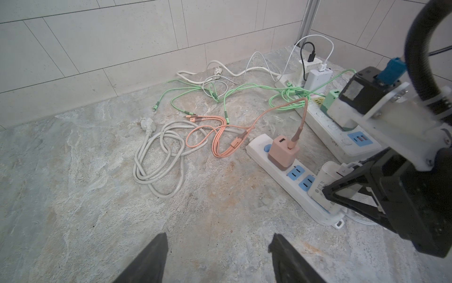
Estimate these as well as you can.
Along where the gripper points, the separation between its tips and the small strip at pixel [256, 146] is 9.1 in.
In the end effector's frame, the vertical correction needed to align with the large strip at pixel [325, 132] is 1.6 in down.
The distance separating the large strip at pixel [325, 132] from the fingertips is 13.7 in.
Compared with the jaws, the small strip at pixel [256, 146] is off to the right.
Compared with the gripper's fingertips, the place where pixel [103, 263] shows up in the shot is lower.
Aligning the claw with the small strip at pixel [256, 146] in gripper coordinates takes 3.0 in right and 2.3 in down.
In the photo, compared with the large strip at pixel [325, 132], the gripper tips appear lower.
